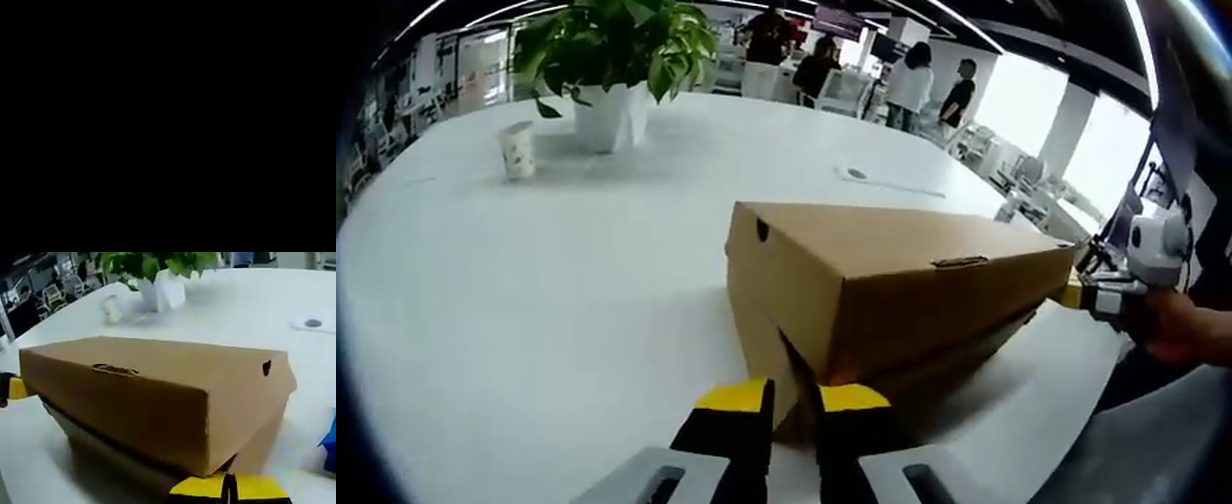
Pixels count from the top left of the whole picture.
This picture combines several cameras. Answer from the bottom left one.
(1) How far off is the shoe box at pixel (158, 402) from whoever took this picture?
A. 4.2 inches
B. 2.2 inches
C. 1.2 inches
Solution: A
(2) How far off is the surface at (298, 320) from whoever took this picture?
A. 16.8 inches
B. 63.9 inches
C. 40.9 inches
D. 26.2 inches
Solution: A
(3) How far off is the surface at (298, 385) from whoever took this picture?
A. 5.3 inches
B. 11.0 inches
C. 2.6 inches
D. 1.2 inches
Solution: B
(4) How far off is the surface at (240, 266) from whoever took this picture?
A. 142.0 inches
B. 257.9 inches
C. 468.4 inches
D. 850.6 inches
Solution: A
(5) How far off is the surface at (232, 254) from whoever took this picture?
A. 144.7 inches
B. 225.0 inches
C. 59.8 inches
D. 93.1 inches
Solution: A
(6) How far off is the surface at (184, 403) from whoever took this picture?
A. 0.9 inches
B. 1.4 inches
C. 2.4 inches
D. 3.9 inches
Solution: D
